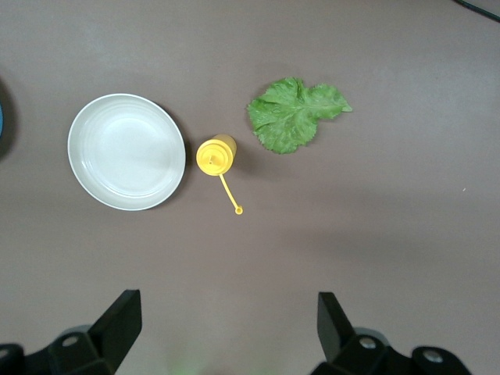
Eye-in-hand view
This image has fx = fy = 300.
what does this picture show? it's a view down at a greyish-brown surface with a white plate, a yellow squeeze bottle and a green leaf on it, with black gripper fingers at the bottom.
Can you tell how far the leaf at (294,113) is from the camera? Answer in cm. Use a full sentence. Measured from the camera, the leaf at (294,113) is 50.7 centimetres away.
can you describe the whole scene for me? a plain greyish-brown surface holds a round white plate, a small yellow squeeze bottle with its cap strap hanging off, and a green leaf. two black gripper fingers poke in from the bottom corners. there's also a bit of something blue at the left edge and a dark cable in the top right corner.
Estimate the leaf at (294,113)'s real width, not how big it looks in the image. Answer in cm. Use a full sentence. Measured across, the leaf at (294,113) comes to 14.4 centimetres.
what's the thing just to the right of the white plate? a small yellow squeeze bottle
